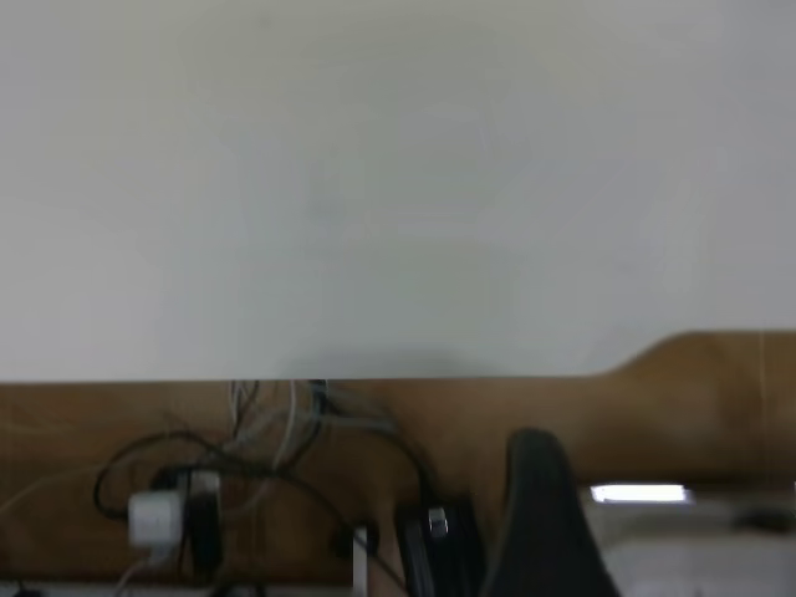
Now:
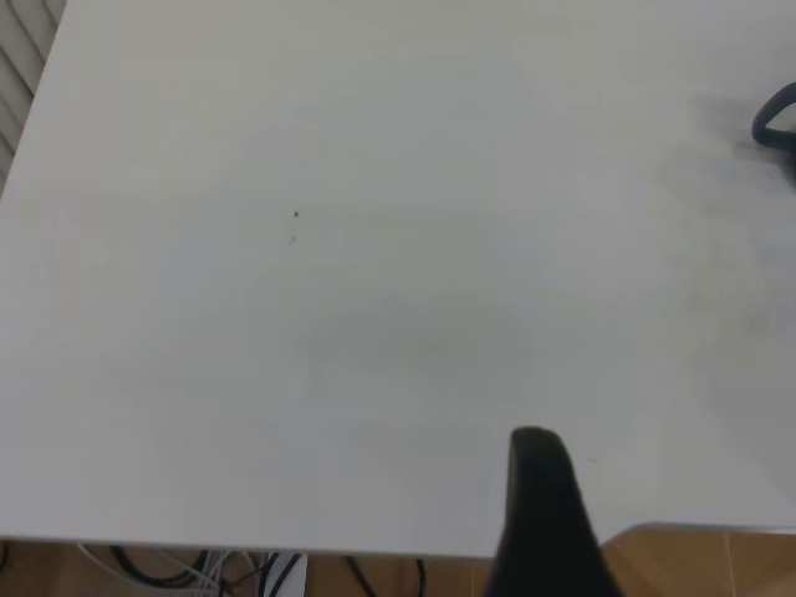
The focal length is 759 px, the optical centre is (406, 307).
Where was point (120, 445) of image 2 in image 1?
[119, 288]
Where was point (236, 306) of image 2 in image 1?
[213, 119]
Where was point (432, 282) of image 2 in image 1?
[435, 71]
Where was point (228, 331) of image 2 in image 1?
[209, 151]
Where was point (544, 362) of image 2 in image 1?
[568, 160]
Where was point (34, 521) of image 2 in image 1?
[50, 370]
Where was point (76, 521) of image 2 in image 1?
[92, 368]
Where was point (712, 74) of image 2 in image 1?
out of view
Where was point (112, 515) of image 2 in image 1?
[127, 359]
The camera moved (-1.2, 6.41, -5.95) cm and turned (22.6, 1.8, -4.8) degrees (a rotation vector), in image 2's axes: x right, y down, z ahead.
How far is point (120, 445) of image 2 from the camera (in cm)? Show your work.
Match in image 1: (119, 288)
Lens distortion: small
Corrected for the turn = (119, 288) rotated by (-22.6, -1.8, 4.8) degrees = (61, 574)
Parallax in y = 574 - 445 = 129 px
Pixels from centre = 574 - 307 = 267 px
Depth = (focal length · move down - pixels from centre · move ahead) / parallax = (759 · 6.41 - 267 · (-5.95)) / 129 = (4865.19 - (-1588.65)) / 129 = 6453.84 / 129 = 50.0 cm
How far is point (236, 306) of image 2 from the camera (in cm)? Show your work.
Match in image 1: (213, 119)
Lens distortion: small
Corrected for the turn = (213, 119) rotated by (-22.6, -1.8, 4.8) degrees = (195, 406)
Parallax in y = 406 - 306 = 100 px
Pixels from centre = 406 - 307 = 99 px
Depth = (focal length · move down - pixels from centre · move ahead) / parallax = (759 · 6.41 - 99 · (-5.95)) / 100 = (4865.19 - (-589.05)) / 100 = 5454.24 / 100 = 54.5 cm
